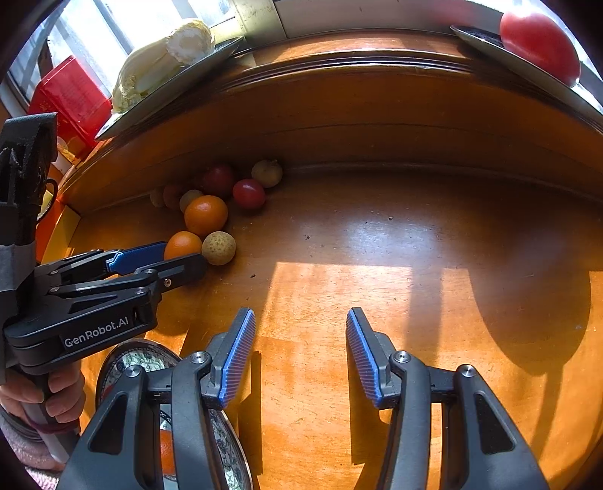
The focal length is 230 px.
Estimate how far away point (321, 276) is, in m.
0.146
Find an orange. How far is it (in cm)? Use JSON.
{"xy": [206, 215], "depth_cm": 16.3}
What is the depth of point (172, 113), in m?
0.148
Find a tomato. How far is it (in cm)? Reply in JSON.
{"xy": [248, 191], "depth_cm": 17.1}
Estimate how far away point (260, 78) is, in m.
0.121
